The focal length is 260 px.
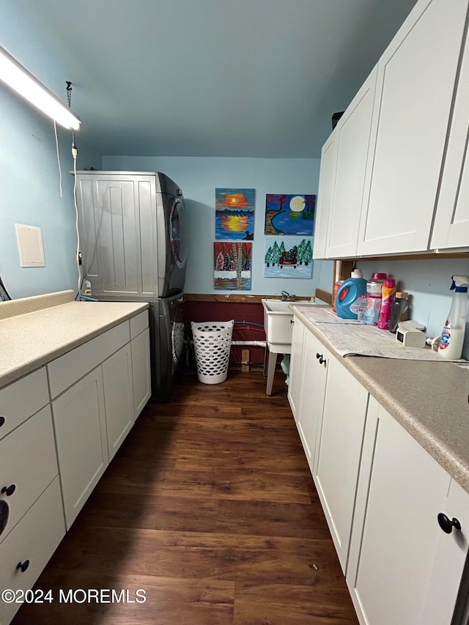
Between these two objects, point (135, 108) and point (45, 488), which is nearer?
point (45, 488)

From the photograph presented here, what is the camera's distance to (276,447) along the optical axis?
5.67ft

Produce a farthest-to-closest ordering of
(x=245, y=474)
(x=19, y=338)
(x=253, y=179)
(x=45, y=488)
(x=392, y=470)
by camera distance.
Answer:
1. (x=253, y=179)
2. (x=245, y=474)
3. (x=19, y=338)
4. (x=45, y=488)
5. (x=392, y=470)

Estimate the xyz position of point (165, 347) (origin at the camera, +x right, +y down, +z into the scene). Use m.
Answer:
(-0.56, 0.29, 2.08)

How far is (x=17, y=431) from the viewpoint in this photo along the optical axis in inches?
30.5

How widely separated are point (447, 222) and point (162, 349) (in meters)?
1.89

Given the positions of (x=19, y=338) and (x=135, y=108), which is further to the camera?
(x=135, y=108)

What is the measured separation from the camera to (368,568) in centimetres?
72

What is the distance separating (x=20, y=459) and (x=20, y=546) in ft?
0.87

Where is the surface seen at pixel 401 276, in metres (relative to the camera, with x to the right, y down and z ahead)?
(0.92, -0.20, 1.42)

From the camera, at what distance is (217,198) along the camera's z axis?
8.61 ft

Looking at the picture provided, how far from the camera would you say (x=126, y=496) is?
1.35 metres

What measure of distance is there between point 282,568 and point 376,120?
1.92 metres

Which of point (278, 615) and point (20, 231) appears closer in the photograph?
point (278, 615)

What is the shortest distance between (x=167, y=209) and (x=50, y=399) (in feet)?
4.96

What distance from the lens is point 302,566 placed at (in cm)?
106

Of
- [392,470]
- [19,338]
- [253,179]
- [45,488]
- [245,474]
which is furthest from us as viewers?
[253,179]

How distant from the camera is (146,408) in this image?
2.13 meters

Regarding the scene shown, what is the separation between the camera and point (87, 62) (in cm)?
136

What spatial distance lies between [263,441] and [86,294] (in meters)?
1.76

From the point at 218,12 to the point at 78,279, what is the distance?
1895mm

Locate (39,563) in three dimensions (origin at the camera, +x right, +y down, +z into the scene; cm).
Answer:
(-65, 84, 86)

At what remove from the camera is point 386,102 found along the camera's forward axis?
40.4 inches
